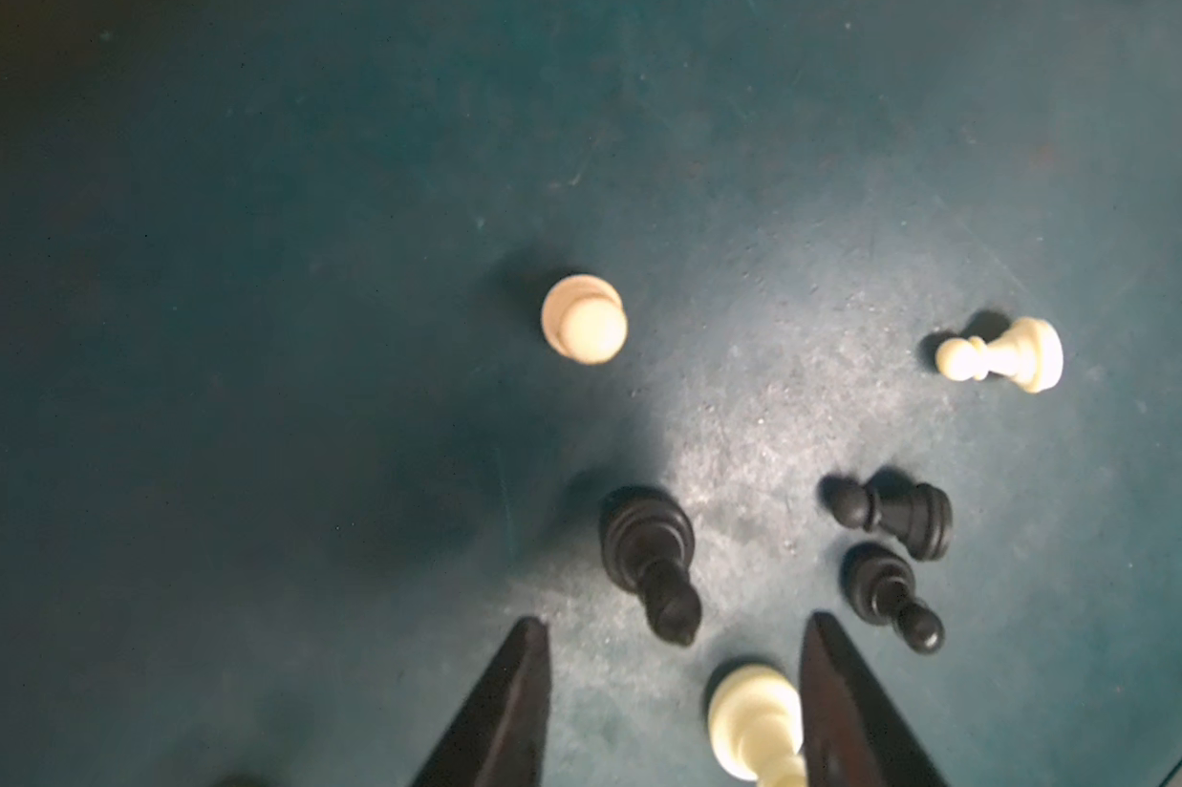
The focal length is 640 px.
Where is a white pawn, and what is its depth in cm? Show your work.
Location: (1021, 355)
Opposite edges: (945, 341), (1062, 360)
Size in pixels = sqrt((1062 - 945)^2 + (360 - 341)^2) = 119 px
Physical size: about 2.5 cm
Depth = focal length * physical size / size in pixels = 640 * 2.5 / 119 = 13.4 cm
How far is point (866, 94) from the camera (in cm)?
13.9
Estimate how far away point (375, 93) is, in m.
0.119
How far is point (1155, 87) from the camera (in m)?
0.155
